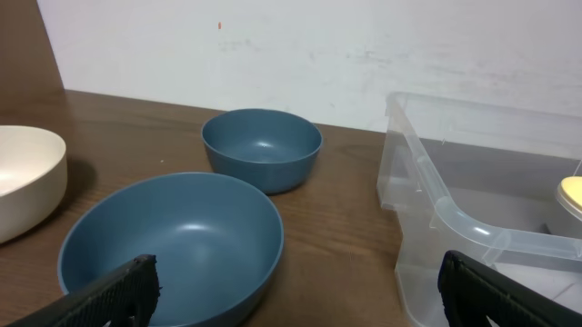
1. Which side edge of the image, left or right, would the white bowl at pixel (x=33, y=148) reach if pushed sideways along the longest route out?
right
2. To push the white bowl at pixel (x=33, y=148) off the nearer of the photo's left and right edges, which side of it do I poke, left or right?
right
